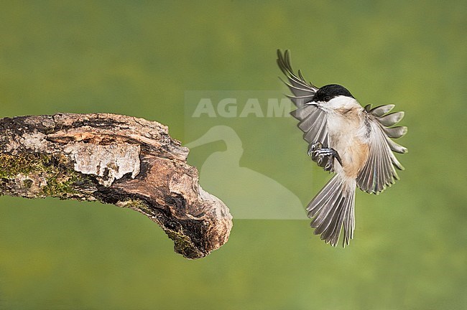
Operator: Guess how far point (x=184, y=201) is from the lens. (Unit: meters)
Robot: 0.470 meters.
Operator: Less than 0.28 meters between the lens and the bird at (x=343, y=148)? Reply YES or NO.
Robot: NO.
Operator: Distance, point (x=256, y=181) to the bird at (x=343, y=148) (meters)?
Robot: 0.074 meters.
